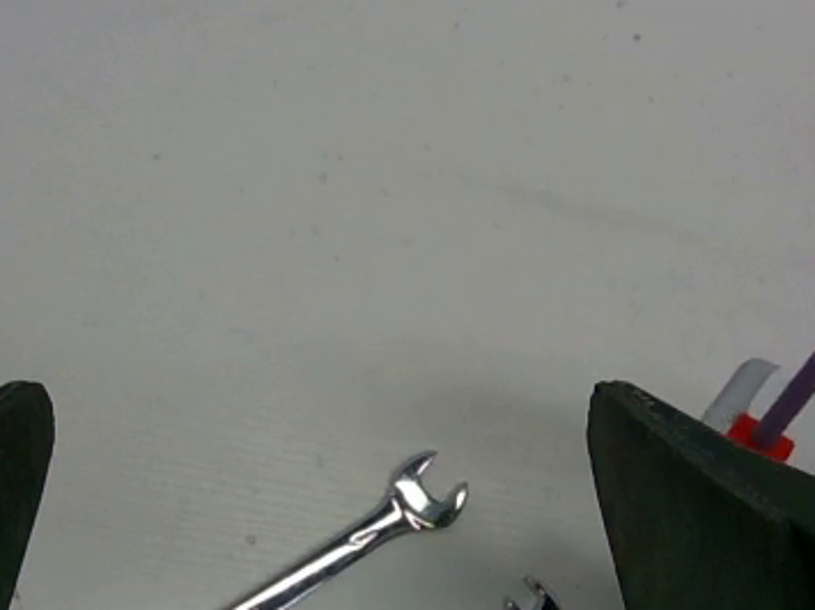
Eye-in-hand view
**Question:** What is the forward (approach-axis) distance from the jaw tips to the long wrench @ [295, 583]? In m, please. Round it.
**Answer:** The along-axis distance from the fingertips to the long wrench @ [295, 583] works out to 0.07m.

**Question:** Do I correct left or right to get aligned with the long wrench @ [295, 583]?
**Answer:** With the gripper as reference, the long wrench @ [295, 583] sits to the left.

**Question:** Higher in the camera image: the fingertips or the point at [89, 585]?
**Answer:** The fingertips are higher in the camera image.

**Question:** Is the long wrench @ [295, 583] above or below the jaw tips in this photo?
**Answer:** The long wrench @ [295, 583] appears below the jaw tips in the photo.

